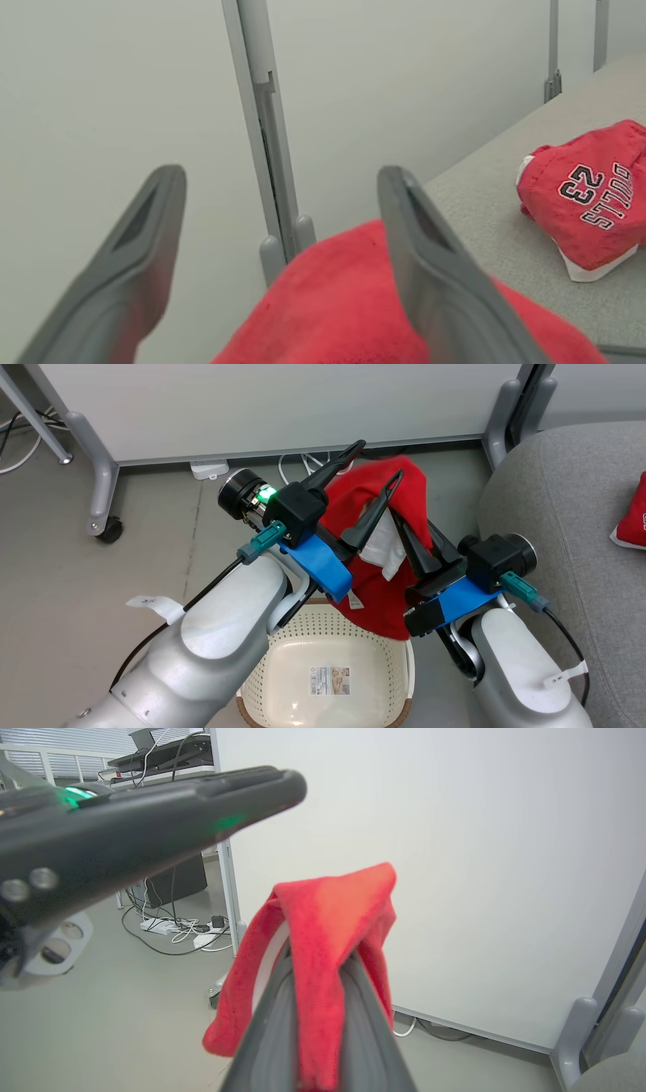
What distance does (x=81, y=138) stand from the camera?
0.581 m

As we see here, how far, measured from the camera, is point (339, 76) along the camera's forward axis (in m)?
0.874

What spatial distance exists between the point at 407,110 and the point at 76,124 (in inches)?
26.02

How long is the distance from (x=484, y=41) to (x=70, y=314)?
125.1cm

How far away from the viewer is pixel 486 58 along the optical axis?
4.011ft

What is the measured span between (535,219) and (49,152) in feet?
1.726

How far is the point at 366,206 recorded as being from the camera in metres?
1.008

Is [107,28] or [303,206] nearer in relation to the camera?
[107,28]

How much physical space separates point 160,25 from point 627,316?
57.9 cm

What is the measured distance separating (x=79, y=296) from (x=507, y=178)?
2.064 ft

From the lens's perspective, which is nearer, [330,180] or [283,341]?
[283,341]

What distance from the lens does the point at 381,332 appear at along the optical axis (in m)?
0.116

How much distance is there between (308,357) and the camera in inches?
4.32

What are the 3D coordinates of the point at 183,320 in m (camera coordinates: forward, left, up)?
(0.753, 0.206, -0.204)

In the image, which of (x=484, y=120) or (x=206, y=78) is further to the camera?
(x=484, y=120)

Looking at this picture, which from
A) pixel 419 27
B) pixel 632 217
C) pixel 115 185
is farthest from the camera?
pixel 419 27

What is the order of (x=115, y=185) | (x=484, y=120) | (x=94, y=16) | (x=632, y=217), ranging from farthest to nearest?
(x=484, y=120) → (x=115, y=185) → (x=94, y=16) → (x=632, y=217)

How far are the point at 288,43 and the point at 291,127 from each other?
13.4cm

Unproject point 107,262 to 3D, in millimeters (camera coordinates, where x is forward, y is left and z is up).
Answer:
(82, 35, -13)

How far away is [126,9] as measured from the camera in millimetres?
584

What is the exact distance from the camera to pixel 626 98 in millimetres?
848

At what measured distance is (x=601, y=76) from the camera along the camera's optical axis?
0.984 m

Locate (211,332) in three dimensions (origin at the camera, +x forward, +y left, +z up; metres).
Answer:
(0.799, 0.173, -0.233)
